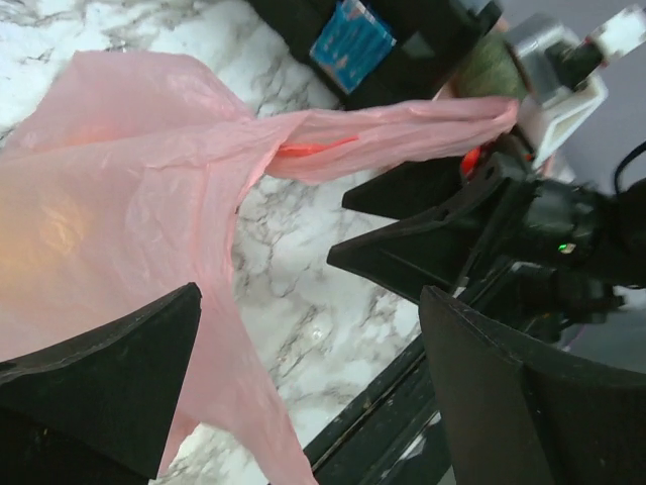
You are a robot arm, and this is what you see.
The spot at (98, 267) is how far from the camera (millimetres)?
254
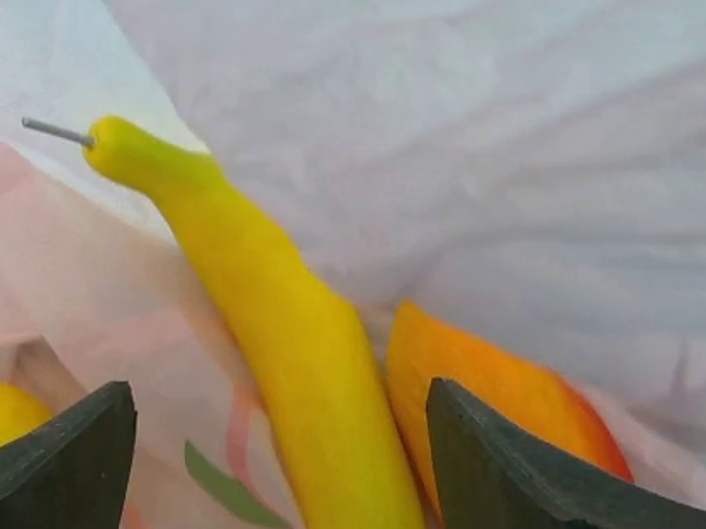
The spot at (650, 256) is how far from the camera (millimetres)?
235
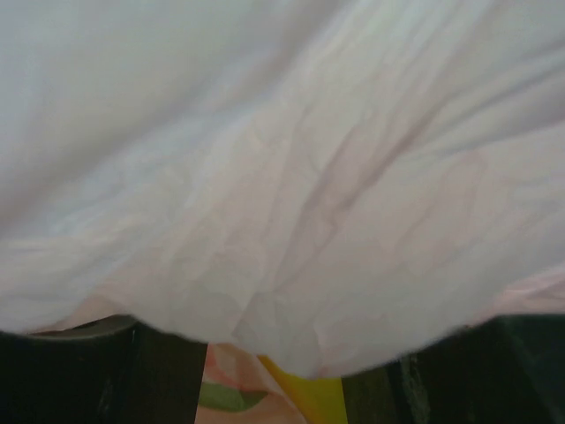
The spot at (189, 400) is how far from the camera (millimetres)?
104
